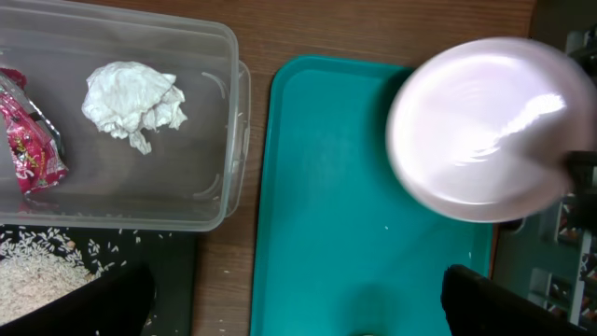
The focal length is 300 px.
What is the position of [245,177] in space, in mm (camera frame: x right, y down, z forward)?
(-65, 11, 371)

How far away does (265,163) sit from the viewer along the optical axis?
1.193 ft

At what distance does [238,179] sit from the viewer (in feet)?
1.206

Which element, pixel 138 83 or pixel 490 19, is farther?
pixel 490 19

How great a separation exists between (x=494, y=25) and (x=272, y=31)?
30.2cm

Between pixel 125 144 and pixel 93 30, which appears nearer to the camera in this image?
pixel 93 30

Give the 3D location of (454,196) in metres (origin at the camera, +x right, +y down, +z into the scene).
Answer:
(0.180, 0.032, 0.350)

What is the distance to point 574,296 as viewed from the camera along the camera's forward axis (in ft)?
1.028

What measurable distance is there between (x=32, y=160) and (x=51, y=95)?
0.085 metres

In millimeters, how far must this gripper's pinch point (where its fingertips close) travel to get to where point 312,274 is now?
303

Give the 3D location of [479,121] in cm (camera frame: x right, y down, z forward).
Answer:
(20.7, -5.4, 34.5)

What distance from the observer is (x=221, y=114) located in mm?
365

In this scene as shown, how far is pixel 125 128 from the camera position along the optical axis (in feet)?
1.030

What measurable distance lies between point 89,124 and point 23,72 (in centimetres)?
8.8

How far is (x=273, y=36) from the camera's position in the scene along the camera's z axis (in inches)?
14.67

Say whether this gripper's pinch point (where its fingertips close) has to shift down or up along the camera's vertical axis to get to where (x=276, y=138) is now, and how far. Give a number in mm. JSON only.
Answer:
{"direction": "up", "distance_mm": 70}

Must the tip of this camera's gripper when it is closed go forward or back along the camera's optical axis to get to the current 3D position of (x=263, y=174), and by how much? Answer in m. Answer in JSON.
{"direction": "forward", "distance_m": 0.269}

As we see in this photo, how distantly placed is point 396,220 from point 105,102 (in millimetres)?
361

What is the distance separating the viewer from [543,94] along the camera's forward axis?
1.075ft

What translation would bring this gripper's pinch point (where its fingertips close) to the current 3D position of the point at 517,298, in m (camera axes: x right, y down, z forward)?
(0.052, -0.003, -0.025)

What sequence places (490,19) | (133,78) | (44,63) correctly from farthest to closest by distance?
(490,19) → (44,63) → (133,78)

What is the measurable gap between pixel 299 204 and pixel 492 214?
0.218 meters

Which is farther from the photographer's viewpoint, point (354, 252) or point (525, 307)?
point (354, 252)

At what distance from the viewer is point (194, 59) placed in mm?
353

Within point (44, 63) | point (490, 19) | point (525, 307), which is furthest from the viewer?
point (490, 19)

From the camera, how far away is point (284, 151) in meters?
0.373

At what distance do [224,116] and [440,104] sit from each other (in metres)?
0.253
